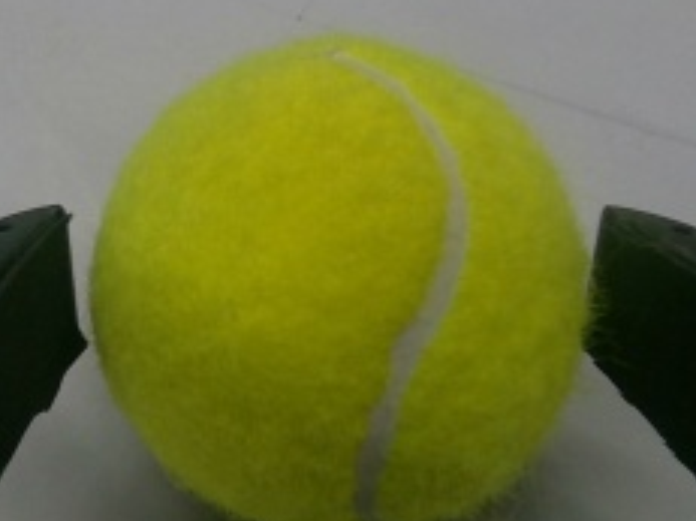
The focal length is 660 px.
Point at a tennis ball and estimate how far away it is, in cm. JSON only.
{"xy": [341, 263], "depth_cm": 6.4}
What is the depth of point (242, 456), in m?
0.070
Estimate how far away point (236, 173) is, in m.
0.069
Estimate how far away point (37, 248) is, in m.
0.083
